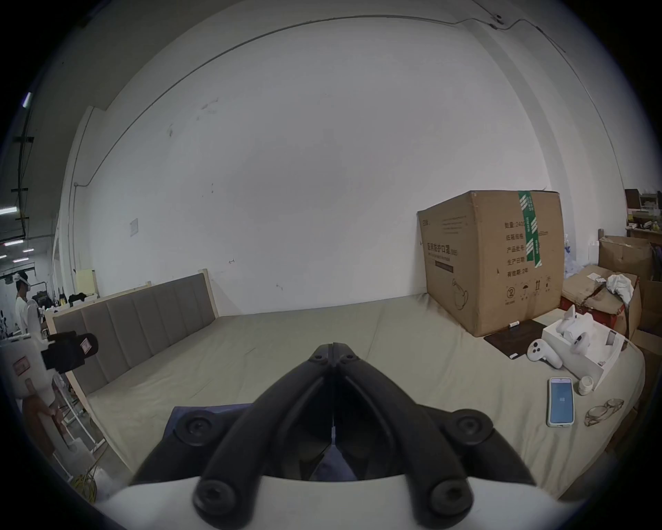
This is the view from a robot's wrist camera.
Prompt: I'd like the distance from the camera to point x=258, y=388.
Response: 48.9 cm

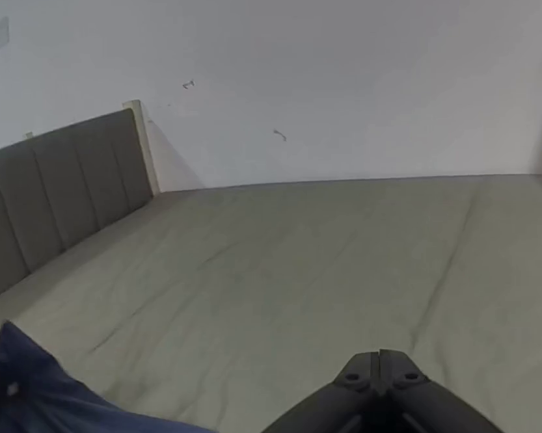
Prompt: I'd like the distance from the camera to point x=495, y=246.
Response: 59.7 cm

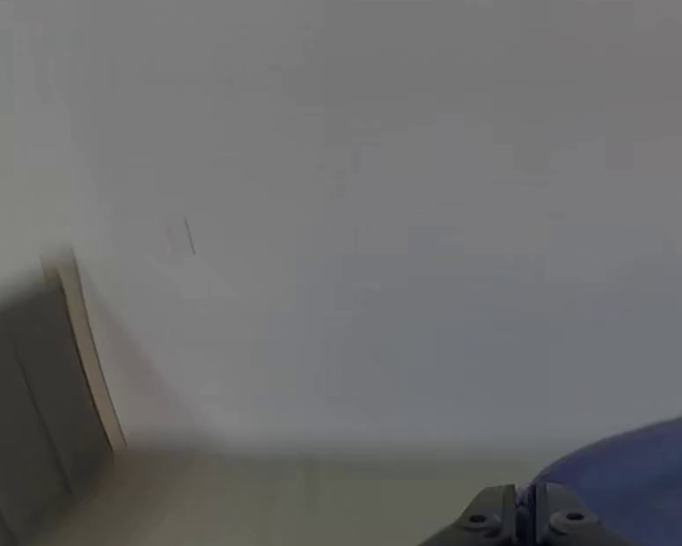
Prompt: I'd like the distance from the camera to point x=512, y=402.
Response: 75.5 cm

